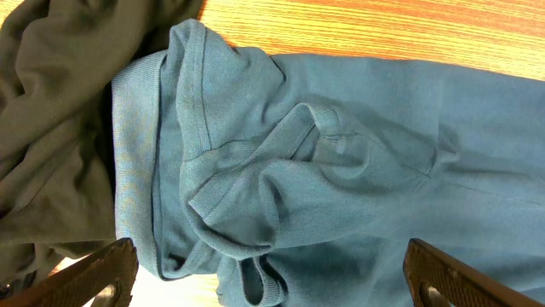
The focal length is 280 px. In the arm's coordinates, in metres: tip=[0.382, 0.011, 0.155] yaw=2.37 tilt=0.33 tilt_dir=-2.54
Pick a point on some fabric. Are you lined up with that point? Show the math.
Fabric: at (301, 159)
Spot straight below the gripper: (260, 173)
Error right in the picture ≈ 0.035 m
Error up in the picture ≈ 0.009 m
Picture right, in the arm's axes = (cos(yaw), sin(yaw)) = (cos(2.37), sin(2.37)) = (-0.717, 0.697)
Picture up, in the arm's axes = (-sin(yaw), cos(yaw)) = (-0.697, -0.717)
Move = error right × picture right + error up × picture up = 0.035 × (-0.717, 0.697) + 0.009 × (-0.697, -0.717) = (-0.031, 0.018) m
New position = tip + move = (0.382, 0.011) + (-0.031, 0.018) = (0.351, 0.029) m
Distance to move = √((-0.031)² + 0.018²) = 0.036 m
Lined up (within 0.02 m)? 0.036 ≥ 0.02, so no
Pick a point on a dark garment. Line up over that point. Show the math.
Dark garment: at (71, 41)
Spot straight below the gripper: (260, 173)
Error right in the picture ≈ -0.143 m
Error up in the picture ≈ 0.100 m
Picture right, in the arm's axes = (cos(yaw), sin(yaw)) = (cos(2.37), sin(2.37)) = (-0.717, 0.697)
Picture up, in the arm's axes = (-sin(yaw), cos(yaw)) = (-0.697, -0.717)
Move = error right × picture right + error up × picture up = -0.143 × (-0.717, 0.697) + 0.100 × (-0.697, -0.717) = (0.033, -0.171) m
New position = tip + move = (0.382, 0.011) + (0.033, -0.171) = (0.415, -0.160) m
Distance to move = √(0.033² + (-0.171)²) = 0.174 m
Lined up already (within 0.02 m)? 0.174 ≥ 0.02, so no
